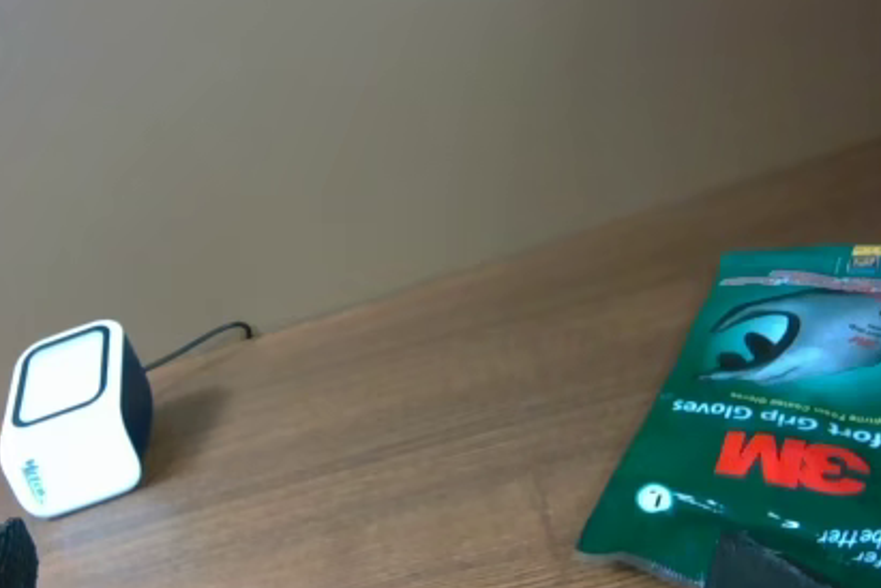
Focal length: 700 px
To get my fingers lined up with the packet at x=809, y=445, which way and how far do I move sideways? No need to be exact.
20cm to the right or so.
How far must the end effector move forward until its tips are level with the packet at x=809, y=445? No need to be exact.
The packet at x=809, y=445: 19cm.
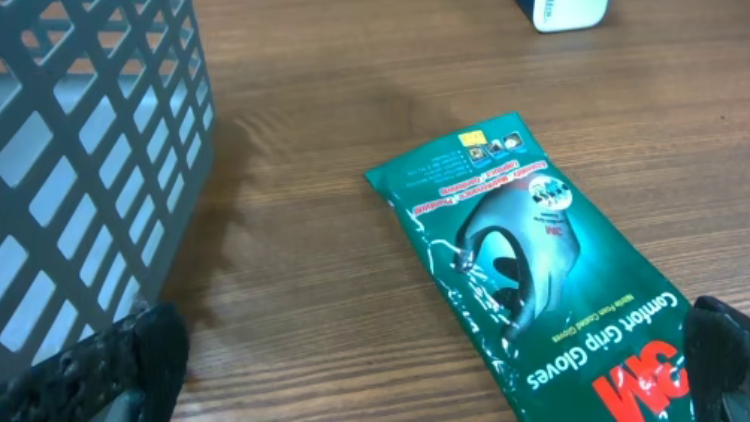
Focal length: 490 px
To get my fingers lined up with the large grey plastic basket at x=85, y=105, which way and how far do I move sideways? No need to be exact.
14cm to the left or so.
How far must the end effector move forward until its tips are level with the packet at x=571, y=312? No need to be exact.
The packet at x=571, y=312: 15cm.
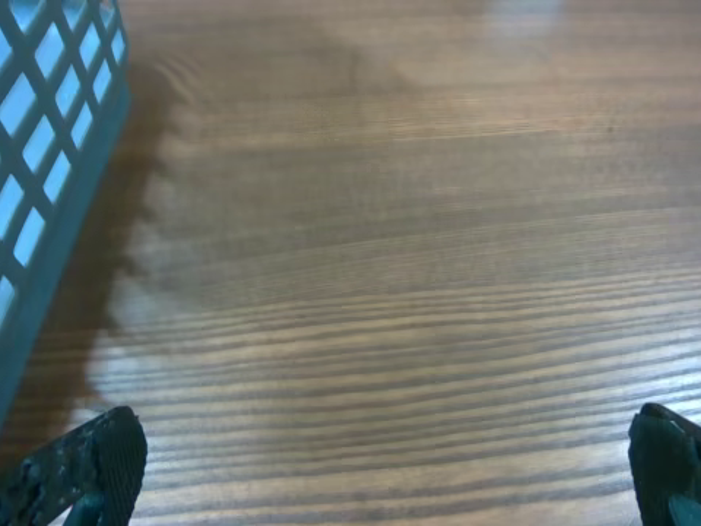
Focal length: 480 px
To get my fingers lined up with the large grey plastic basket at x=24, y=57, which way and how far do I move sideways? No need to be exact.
15cm to the left or so.
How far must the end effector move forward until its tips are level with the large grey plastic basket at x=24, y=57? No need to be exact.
The large grey plastic basket at x=24, y=57: 14cm.
